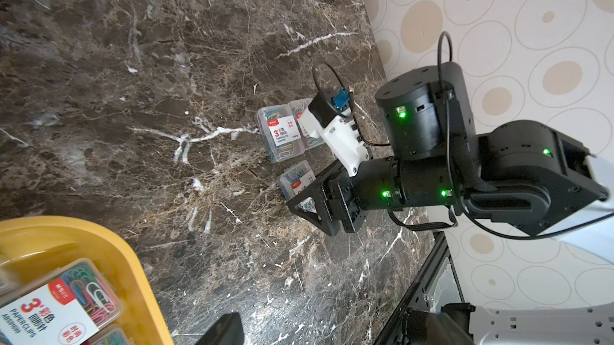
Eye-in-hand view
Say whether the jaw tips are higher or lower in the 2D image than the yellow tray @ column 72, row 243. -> Lower
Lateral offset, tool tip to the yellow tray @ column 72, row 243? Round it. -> Left by 8 inches
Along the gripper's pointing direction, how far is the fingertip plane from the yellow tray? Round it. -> Around 3 inches
